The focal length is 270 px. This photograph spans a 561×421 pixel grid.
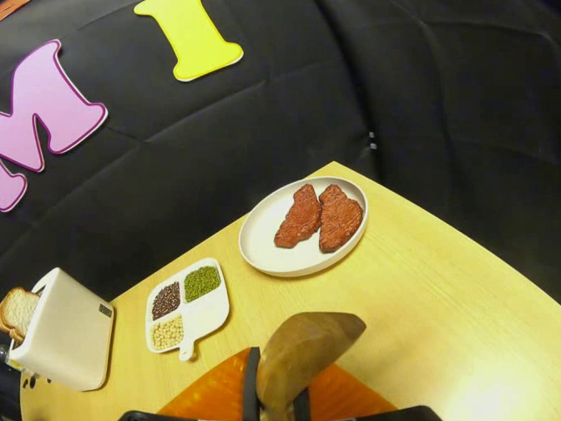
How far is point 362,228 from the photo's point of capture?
0.310 metres

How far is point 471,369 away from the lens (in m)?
0.141

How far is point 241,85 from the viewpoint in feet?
1.687

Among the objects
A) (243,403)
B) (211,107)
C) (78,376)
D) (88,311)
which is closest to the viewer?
(243,403)

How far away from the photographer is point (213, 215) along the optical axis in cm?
60.1

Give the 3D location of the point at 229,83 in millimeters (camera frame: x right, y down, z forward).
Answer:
(-106, -309, 500)

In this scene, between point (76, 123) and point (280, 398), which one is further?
point (76, 123)

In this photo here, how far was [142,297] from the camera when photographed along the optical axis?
0.421m

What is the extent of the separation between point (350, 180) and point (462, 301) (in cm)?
28.7

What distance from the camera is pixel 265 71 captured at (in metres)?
0.522

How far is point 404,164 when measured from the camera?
2.330ft

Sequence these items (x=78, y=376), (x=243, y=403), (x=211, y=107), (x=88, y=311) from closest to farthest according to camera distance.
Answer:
(x=243, y=403)
(x=78, y=376)
(x=88, y=311)
(x=211, y=107)

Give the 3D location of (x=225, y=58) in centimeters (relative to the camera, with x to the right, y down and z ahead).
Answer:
(-11.2, -37.2, 47.3)

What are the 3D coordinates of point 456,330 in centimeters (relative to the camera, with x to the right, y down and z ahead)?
(16.1, 11.8, 17.9)

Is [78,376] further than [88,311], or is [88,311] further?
[88,311]

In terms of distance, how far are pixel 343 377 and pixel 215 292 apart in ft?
0.908

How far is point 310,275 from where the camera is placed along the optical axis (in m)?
0.313

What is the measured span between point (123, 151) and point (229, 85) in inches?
10.51

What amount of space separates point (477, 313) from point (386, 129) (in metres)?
0.622

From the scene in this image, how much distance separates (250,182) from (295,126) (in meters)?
0.188

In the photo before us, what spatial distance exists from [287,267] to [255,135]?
1.228ft

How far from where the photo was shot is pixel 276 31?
1.599 ft

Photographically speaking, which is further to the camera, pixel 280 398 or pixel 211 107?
pixel 211 107
